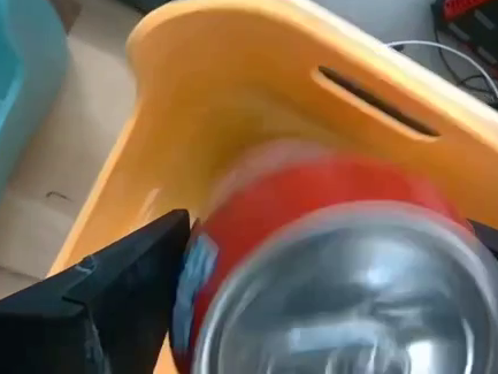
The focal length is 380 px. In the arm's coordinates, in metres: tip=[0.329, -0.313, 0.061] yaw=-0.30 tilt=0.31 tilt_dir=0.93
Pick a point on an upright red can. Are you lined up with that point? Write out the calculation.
Upright red can: pixel (345, 271)
Going straight down, the gripper lands at: (315, 228)
Gap right in the picture ≈ -0.006 m (measured parallel to the ground, though from here the point appears right of the landing spot)
Gap up in the picture ≈ 0.005 m (measured parallel to the ground, though from here the point appears below the landing spot)
Picture right, in the arm's axes = (cos(yaw), sin(yaw)) = (cos(-0.30), sin(-0.30)) = (0.955, -0.296)
Picture up, in the arm's axes = (-sin(yaw), cos(yaw)) = (0.296, 0.955)
Move = gap right * picture right + gap up * picture up = -0.006 * (0.955, -0.296) + 0.005 * (0.296, 0.955) = (-0.004, 0.007) m
New position = tip + move = (0.329, -0.313) + (-0.004, 0.007) = (0.325, -0.306) m
Distance to move = sqrt((-0.004)^2 + 0.007^2) = 0.008 m
Lined up (within 0.02 m)? 0.008 < 0.02, so yes
